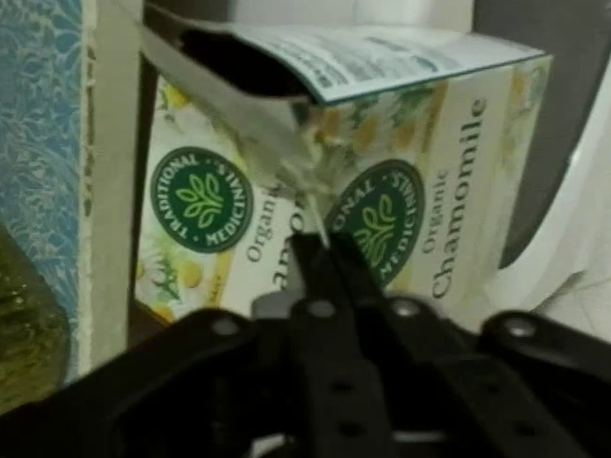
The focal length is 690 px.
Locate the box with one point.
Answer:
(460, 173)

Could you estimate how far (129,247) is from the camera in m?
0.268

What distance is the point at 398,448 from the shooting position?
9.8 cm

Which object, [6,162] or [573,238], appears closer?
[6,162]

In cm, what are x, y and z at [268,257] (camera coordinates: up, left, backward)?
(-0.8, 1.0, -18.6)

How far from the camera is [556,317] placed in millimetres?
548

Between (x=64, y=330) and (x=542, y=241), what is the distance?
26.7 centimetres

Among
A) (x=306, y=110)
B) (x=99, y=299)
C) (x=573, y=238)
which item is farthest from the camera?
(x=573, y=238)

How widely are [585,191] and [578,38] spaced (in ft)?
0.304

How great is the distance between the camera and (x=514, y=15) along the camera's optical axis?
1.082ft

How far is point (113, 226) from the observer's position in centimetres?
25.7

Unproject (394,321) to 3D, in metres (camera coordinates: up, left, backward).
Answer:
(-0.016, -0.015, -0.129)

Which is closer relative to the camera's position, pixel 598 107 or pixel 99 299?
pixel 99 299

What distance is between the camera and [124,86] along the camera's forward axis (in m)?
0.236

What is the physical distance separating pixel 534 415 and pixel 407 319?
3.5 centimetres

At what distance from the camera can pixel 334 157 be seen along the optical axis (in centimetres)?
16.4

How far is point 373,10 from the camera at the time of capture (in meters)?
0.257

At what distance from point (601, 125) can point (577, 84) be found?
3.0 centimetres
